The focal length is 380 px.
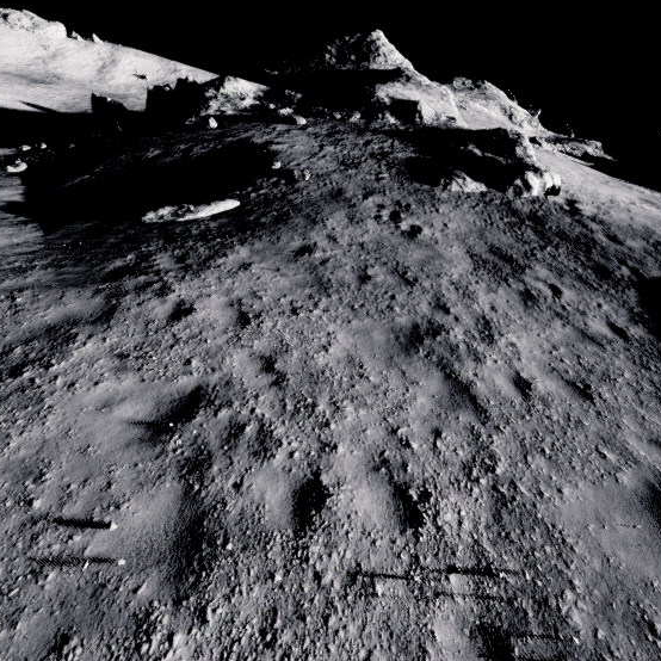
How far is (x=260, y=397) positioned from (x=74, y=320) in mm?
3333

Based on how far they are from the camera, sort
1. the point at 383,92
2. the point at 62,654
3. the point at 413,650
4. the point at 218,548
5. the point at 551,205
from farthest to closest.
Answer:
1. the point at 383,92
2. the point at 551,205
3. the point at 218,548
4. the point at 413,650
5. the point at 62,654

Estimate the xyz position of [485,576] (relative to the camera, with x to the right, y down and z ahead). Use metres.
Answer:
(1.46, 2.33, 3.62)

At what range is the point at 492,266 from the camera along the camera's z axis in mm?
10633

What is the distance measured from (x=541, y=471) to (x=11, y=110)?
108893 mm

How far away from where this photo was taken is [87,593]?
9.89 ft

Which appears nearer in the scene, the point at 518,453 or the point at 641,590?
the point at 641,590

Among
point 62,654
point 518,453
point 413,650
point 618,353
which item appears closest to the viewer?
point 62,654

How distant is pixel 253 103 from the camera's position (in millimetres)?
28371

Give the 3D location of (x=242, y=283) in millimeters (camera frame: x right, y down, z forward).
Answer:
(-1819, -982, 7915)

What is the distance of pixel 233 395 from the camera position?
5084 mm

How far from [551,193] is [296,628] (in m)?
20.4

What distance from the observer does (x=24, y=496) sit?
360 centimetres

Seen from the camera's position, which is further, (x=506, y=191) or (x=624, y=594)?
(x=506, y=191)

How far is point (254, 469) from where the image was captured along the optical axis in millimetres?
4164

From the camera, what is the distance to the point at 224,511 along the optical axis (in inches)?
146

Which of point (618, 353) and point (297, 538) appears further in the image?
point (618, 353)

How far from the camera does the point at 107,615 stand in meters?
2.91

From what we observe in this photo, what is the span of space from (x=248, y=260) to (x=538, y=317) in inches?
263

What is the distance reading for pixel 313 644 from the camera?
2961 mm

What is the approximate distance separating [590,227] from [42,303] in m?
17.8

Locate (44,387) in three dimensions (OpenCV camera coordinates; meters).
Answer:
(-3.54, 0.70, 4.75)

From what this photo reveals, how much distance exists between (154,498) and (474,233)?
12282 mm
